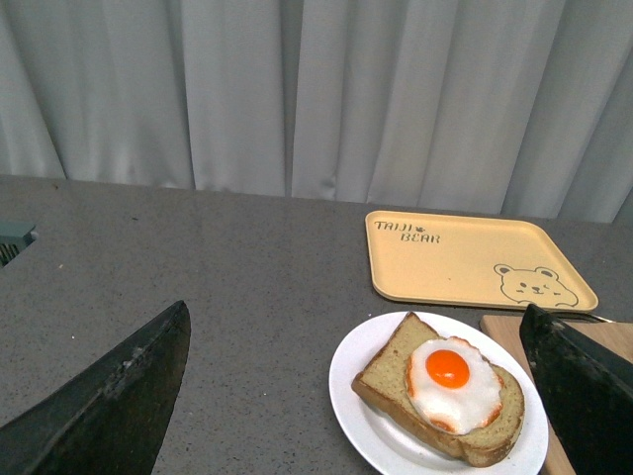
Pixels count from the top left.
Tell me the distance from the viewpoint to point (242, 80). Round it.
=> About 63 centimeters
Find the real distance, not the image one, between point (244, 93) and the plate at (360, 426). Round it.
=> About 53 centimeters
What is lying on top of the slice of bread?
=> A fried egg
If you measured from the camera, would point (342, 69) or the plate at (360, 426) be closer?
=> The plate at (360, 426)
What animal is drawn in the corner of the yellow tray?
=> A bear
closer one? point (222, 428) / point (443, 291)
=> Point (222, 428)
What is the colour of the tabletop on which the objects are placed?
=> Dark grey
